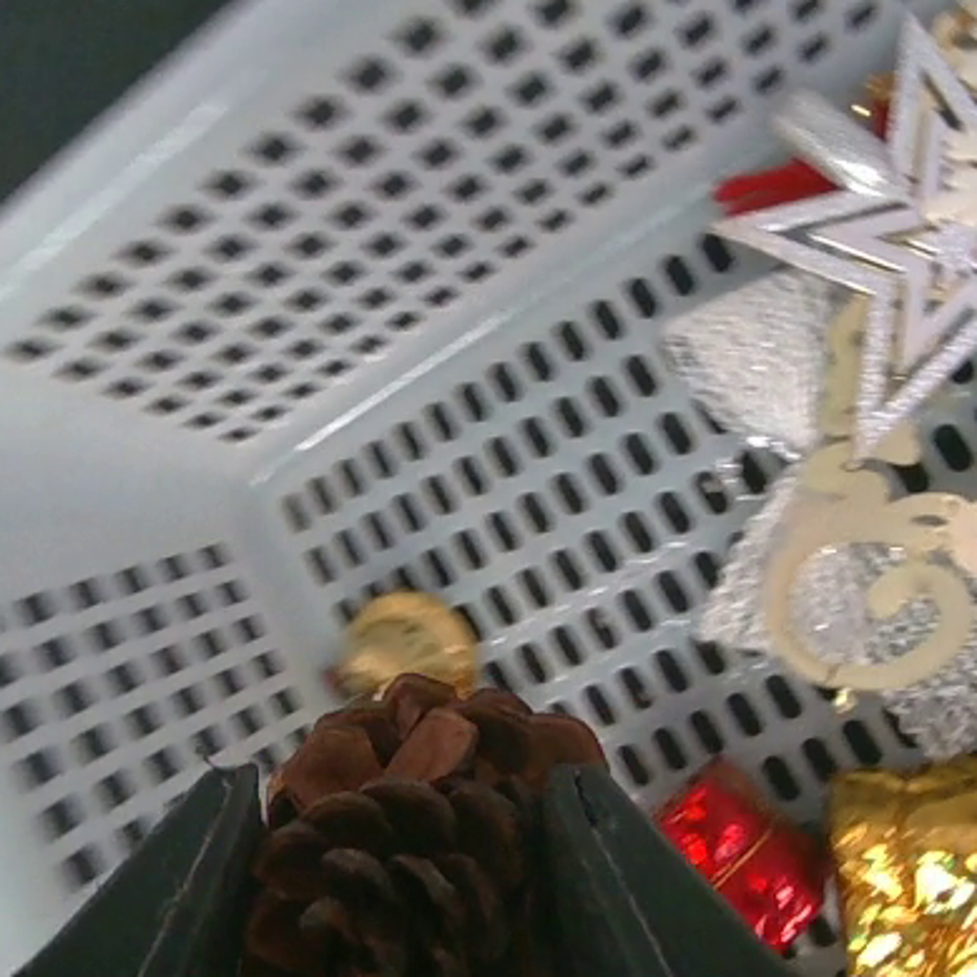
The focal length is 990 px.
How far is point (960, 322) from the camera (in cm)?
19.7
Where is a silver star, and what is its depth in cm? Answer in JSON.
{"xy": [945, 297], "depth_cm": 19.7}
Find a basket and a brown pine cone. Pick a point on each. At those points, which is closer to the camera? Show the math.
Basket: pixel (297, 347), depth: about 22.7 cm
Brown pine cone: pixel (393, 960), depth: about 8.2 cm
Comparison: 8.2 < 22.7
Answer: brown pine cone
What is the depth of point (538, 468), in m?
0.240
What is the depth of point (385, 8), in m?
0.155
